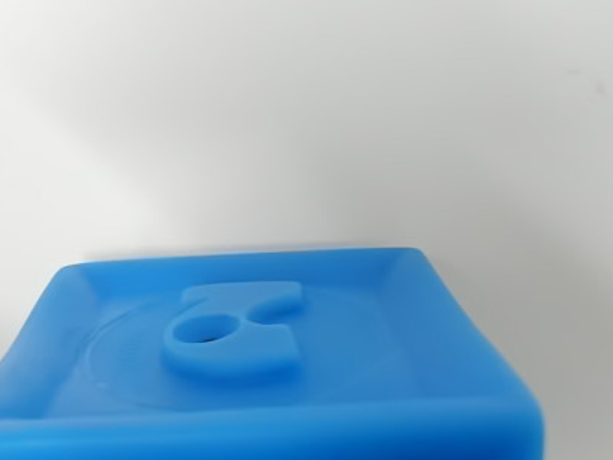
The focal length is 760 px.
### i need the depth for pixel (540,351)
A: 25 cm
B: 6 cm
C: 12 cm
C

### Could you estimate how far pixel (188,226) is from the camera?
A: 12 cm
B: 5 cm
A

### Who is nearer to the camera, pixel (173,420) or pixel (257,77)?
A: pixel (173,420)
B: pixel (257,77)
A

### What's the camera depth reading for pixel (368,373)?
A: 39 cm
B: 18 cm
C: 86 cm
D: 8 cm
D

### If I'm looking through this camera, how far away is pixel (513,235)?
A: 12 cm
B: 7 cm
A

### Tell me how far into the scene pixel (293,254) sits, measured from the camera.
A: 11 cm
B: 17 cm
A

